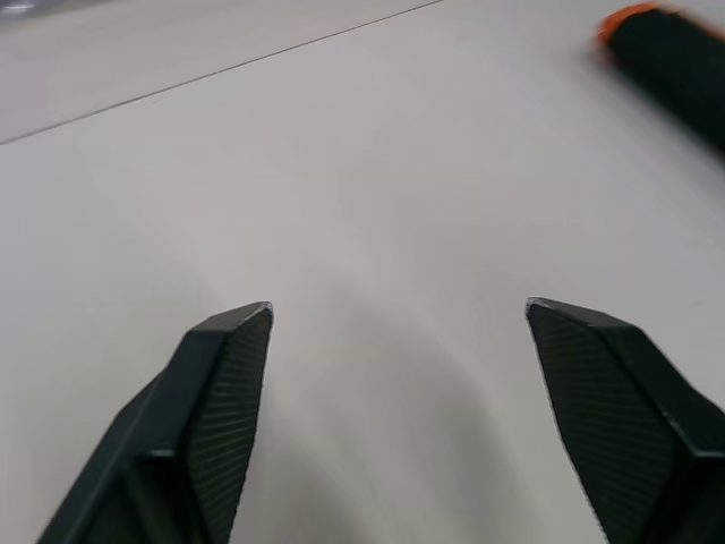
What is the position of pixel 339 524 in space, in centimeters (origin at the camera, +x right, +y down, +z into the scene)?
(-0.6, 6.7, 11.7)

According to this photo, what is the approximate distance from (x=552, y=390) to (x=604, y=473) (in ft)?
0.074

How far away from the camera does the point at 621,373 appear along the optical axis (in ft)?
0.214

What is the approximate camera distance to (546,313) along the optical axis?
91mm

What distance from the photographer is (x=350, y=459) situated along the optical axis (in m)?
0.127

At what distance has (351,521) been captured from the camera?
11.7 centimetres

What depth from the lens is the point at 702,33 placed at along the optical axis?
0.773ft

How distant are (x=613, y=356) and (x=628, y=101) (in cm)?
23.5

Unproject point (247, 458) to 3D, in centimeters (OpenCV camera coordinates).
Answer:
(-2.1, 3.4, 8.1)

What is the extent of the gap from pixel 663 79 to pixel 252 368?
0.834 feet

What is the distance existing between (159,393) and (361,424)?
8.2 centimetres

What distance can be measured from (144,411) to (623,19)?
29.8 centimetres

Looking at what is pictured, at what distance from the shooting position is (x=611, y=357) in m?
0.068

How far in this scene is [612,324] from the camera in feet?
0.247

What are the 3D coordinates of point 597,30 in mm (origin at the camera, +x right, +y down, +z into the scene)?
(150, -153, 282)

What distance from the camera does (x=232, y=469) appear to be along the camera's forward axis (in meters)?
0.072

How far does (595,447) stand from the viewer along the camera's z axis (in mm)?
72
